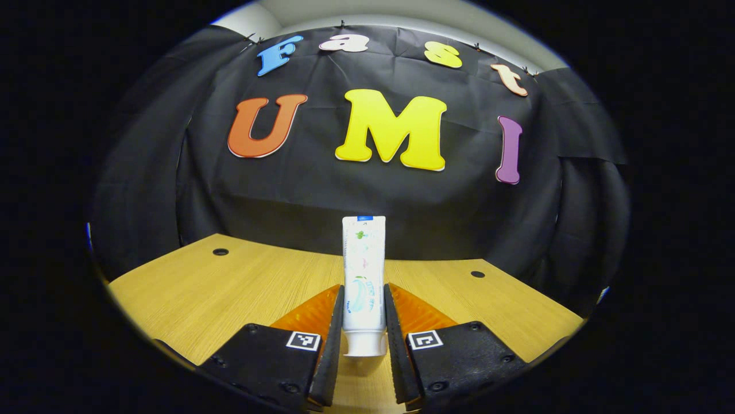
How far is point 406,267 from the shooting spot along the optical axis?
51.4cm

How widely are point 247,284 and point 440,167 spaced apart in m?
0.638

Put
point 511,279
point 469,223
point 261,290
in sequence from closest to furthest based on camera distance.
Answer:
point 261,290 → point 511,279 → point 469,223

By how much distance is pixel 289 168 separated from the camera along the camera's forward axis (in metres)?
0.528

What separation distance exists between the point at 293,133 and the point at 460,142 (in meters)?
0.559

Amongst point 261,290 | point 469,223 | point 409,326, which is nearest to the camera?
point 409,326

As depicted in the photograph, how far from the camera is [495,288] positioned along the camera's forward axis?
0.378m

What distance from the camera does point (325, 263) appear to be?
494 millimetres

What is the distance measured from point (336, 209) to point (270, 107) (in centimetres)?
49.2

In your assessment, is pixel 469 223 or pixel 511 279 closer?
pixel 511 279

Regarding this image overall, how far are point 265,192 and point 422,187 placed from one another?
1.649 feet

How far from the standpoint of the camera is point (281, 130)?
51.1 centimetres

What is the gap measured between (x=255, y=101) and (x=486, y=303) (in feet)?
3.352

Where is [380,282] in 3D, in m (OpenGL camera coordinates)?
(0.012, -0.059, -0.127)

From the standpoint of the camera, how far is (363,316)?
0.107 m

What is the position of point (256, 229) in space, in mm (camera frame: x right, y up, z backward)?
(-372, -67, -551)

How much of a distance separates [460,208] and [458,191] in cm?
6.8

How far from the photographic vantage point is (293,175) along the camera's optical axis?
531mm

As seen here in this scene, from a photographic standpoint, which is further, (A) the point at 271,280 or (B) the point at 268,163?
(B) the point at 268,163

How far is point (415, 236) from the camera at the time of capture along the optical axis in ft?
1.920

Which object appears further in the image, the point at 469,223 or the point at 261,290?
the point at 469,223

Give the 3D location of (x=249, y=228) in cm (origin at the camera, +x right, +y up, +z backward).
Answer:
(-40.4, -6.6, -54.9)

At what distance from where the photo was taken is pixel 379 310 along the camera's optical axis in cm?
11.1
